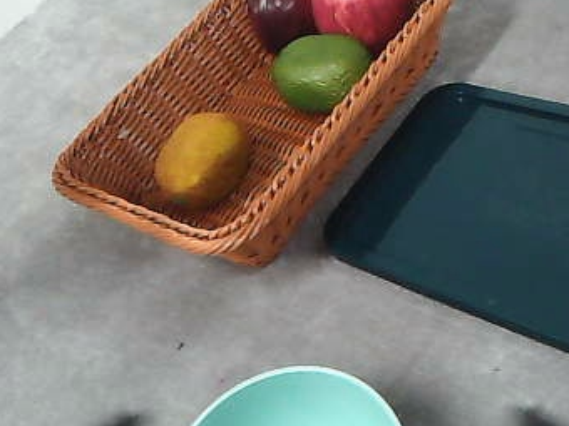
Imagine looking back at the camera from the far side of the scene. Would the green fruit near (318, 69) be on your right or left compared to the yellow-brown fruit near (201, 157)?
Left
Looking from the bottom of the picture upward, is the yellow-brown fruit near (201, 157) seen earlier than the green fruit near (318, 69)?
Yes
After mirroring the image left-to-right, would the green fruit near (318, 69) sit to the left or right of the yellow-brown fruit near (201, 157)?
Left
